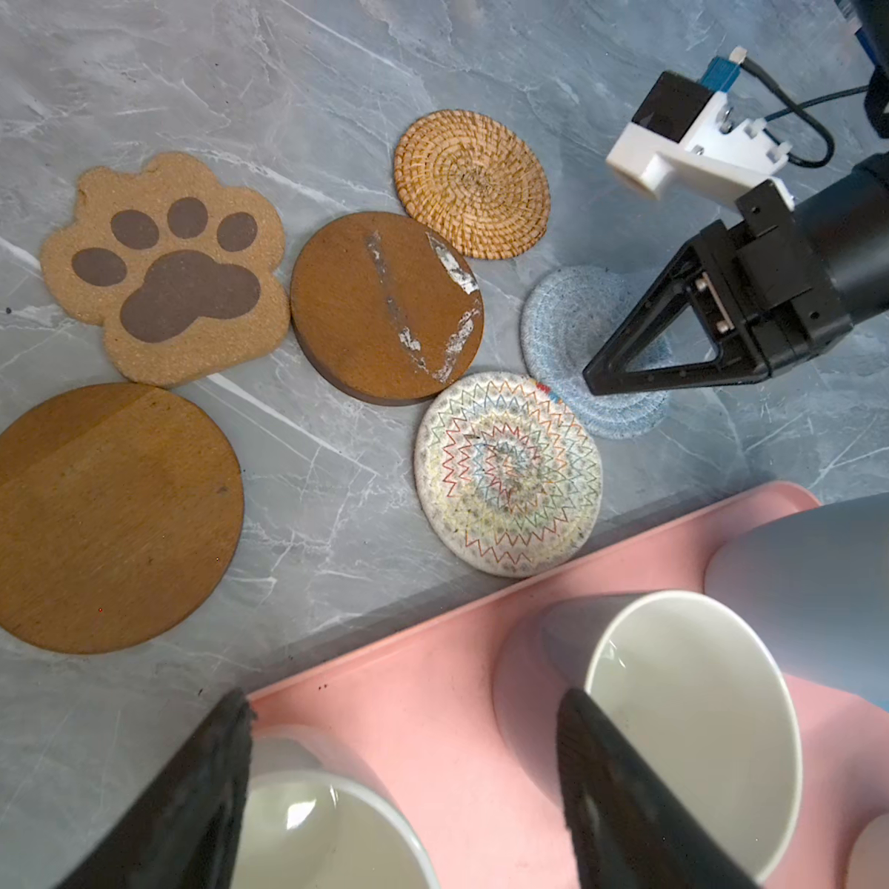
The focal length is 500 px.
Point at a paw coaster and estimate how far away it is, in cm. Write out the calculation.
Position in the image: (169, 251)
Endpoints: (145, 165), (189, 379)
Span in pixels = √((189 - 145)² + (379 - 165)²) = 218 px
Physical span ≈ 11.7 cm
Depth = focal length × physical span / span in pixels = 500 × 11.7 / 218 = 26.8 cm
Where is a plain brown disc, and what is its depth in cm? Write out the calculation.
Position in the image: (105, 501)
Endpoints: (10, 427), (193, 610)
Span in pixels = √((193 - 10)² + (610 - 427)²) = 259 px
Physical span ≈ 10.8 cm
Depth = focal length × physical span / span in pixels = 500 × 10.8 / 259 = 20.8 cm
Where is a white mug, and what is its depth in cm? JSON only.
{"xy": [678, 671], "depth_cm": 21.8}
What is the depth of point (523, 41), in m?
0.380
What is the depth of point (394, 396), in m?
0.261
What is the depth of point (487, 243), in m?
0.312
